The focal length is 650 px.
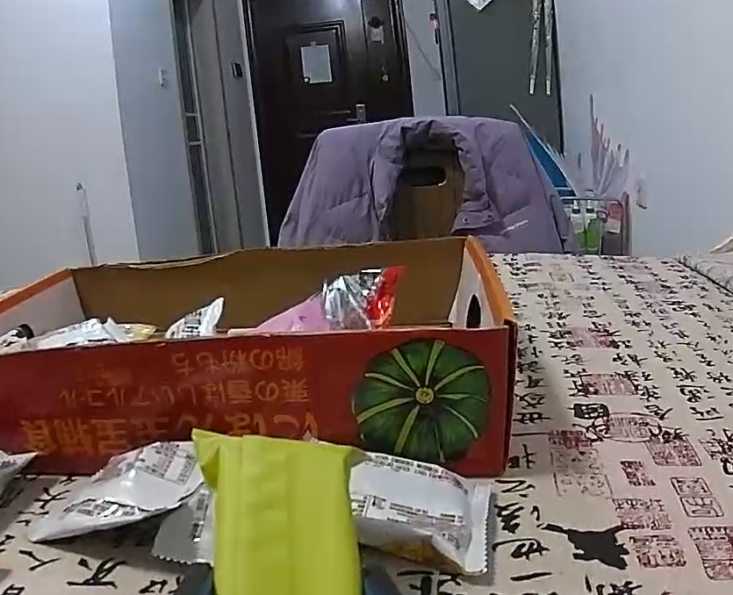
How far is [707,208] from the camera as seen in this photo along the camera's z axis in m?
1.414

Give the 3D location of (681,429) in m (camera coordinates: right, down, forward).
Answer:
(0.170, 0.063, 0.317)

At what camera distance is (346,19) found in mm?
4609

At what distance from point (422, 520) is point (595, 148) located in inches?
97.51

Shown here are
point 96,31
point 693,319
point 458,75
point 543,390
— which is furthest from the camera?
point 458,75

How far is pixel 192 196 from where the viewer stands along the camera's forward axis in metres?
3.637

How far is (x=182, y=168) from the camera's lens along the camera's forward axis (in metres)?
3.513

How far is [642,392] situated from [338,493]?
0.914ft

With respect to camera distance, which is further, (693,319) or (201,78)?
(201,78)

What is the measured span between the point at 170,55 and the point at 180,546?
360.7cm

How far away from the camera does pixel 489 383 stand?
269 millimetres

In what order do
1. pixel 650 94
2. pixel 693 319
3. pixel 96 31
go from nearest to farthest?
pixel 693 319, pixel 650 94, pixel 96 31

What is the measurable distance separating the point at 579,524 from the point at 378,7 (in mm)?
4885

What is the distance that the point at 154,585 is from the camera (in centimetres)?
21.5

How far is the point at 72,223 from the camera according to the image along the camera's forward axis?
2.852m

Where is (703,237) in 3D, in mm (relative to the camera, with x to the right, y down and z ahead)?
(817, -179, 1440)

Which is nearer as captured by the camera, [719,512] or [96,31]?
[719,512]

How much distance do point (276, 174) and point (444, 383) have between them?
15.764 ft

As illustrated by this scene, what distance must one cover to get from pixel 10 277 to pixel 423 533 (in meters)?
3.247

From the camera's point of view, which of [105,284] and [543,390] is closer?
[543,390]

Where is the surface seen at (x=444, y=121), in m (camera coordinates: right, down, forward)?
(0.162, -0.360, 1.294)

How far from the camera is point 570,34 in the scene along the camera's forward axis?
2.621 metres

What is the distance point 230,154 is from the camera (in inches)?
171.73
